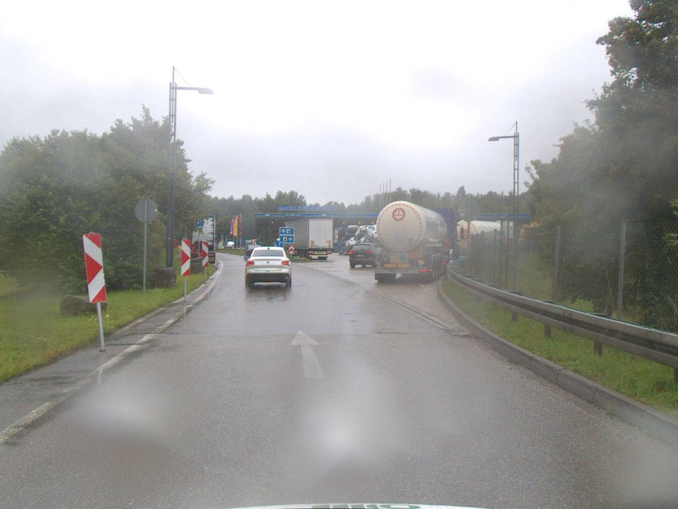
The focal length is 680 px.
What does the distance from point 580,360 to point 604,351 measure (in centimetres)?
47

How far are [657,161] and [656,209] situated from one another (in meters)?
2.18

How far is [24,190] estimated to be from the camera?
21723mm

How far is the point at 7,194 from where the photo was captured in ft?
70.5

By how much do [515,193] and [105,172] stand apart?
98.3 feet

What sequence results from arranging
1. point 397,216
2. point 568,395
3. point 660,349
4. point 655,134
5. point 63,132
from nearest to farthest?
point 660,349, point 568,395, point 655,134, point 63,132, point 397,216

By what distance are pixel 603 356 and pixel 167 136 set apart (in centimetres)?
4459

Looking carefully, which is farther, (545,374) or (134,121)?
(134,121)

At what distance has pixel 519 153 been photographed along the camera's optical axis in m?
45.3

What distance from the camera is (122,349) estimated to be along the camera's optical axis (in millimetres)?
10332

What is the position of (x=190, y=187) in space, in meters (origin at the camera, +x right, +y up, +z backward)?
(-9.00, 3.89, -41.49)

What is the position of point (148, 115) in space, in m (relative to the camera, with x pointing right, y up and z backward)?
(-13.97, 9.72, -49.90)

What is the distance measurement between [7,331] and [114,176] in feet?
42.1

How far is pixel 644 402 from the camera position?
21.4 feet

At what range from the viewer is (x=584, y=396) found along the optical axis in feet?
24.2

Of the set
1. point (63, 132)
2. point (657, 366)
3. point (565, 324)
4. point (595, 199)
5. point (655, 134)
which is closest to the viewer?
point (657, 366)

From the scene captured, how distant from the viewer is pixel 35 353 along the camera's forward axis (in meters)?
9.59

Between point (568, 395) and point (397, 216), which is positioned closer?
point (568, 395)

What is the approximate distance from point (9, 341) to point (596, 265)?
23.3 metres

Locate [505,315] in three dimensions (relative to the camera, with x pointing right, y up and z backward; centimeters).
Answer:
(329, -115, -1355)

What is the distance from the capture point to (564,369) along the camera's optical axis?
8266 mm

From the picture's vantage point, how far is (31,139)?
23631 mm

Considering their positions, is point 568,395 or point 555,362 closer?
point 568,395
